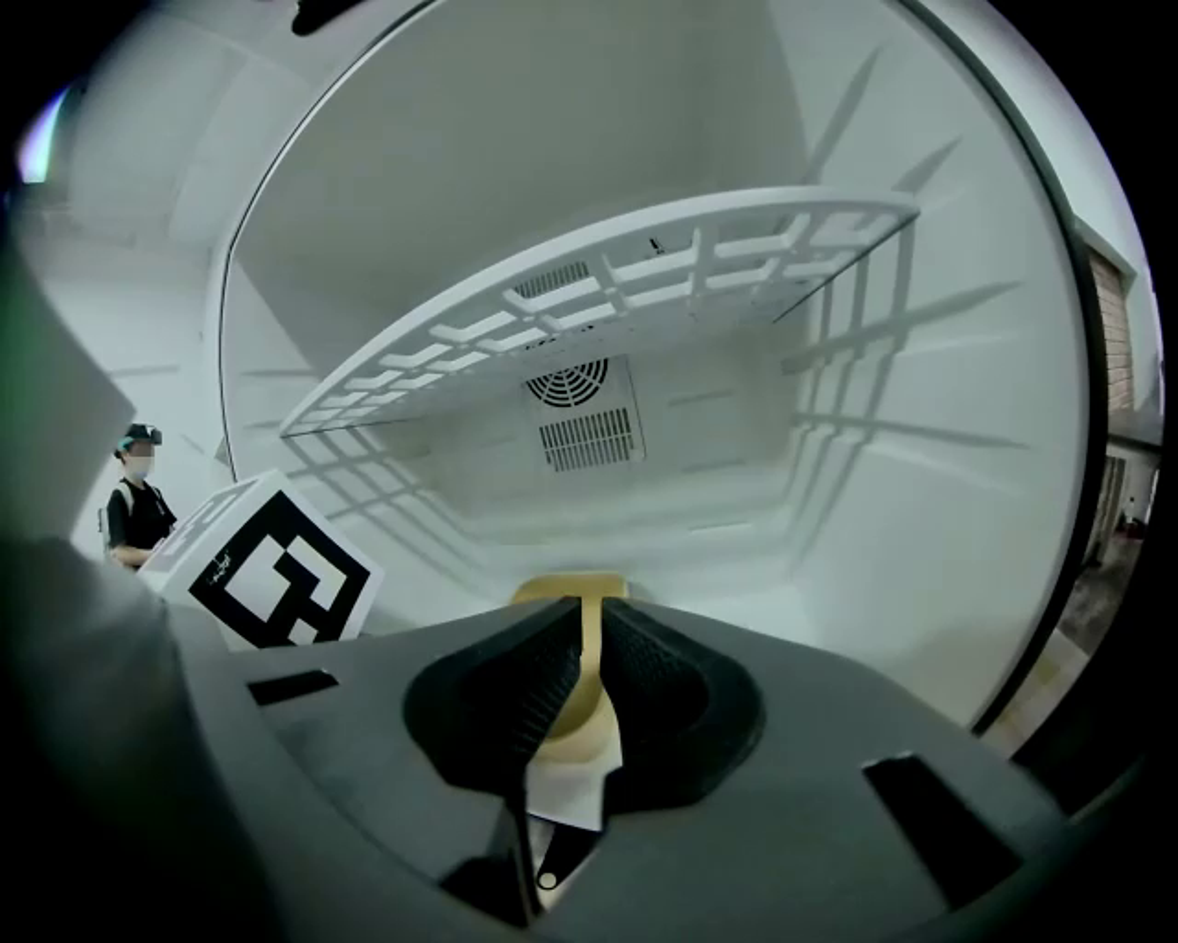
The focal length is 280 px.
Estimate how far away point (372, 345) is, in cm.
9.6
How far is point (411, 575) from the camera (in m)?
0.25
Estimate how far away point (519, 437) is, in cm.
28.9
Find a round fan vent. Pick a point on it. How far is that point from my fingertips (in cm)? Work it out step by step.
Where the fingertips would meet: pixel (573, 594), depth ≈ 10.7 cm
Round fan vent: pixel (565, 387), depth ≈ 25.3 cm
Ahead = object depth - fingertip depth = 25.3 - 10.7 = 14.6 cm
Right of the fingertips ≈ -1.6 cm
Down from the fingertips ≈ -12.4 cm
Straight-line distance = √(ahead² + right² + down²) = √(14.6² + (-1.6)² + (-12.4)²) = 19.2 cm
